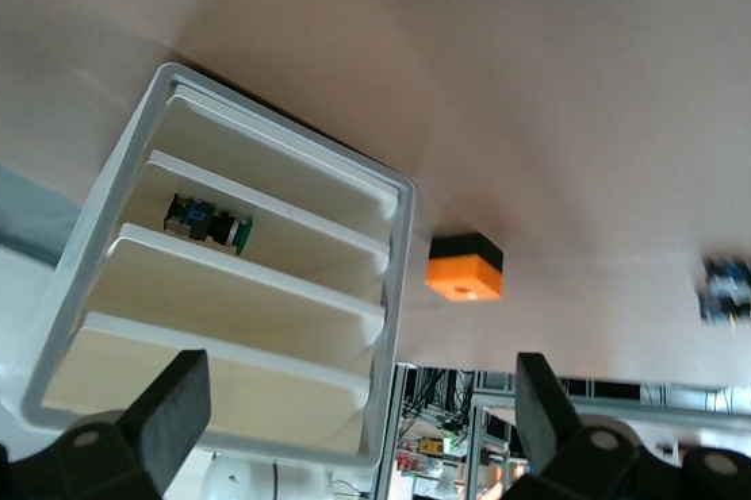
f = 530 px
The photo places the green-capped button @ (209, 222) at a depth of 49.5 centimeters.
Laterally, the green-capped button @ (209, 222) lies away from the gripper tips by 16.6 centimeters to the left.
